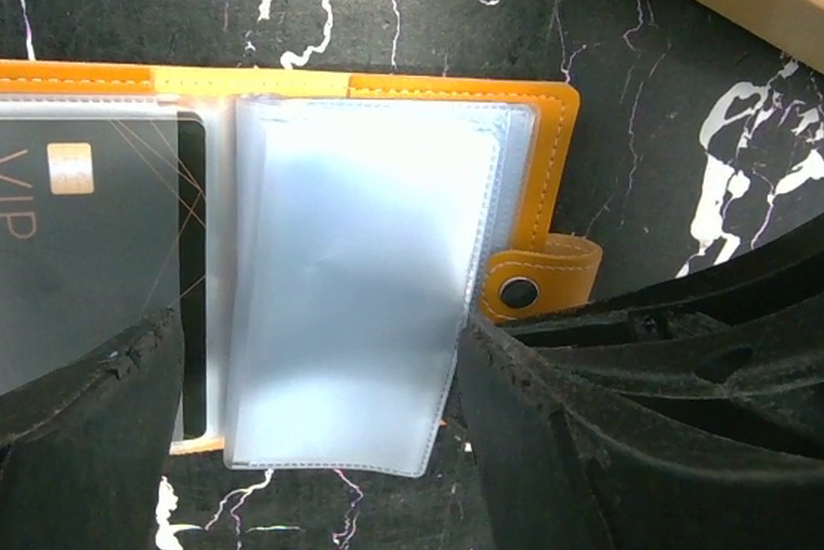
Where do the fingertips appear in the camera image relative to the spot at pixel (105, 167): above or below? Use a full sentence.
The fingertips appear below the spot at pixel (105, 167) in the camera image.
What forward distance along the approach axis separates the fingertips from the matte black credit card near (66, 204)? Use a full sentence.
Along the gripper's pointing direction, the matte black credit card near (66, 204) lies ahead of the fingertips by 1.2 centimeters.
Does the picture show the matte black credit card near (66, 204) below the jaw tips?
No.
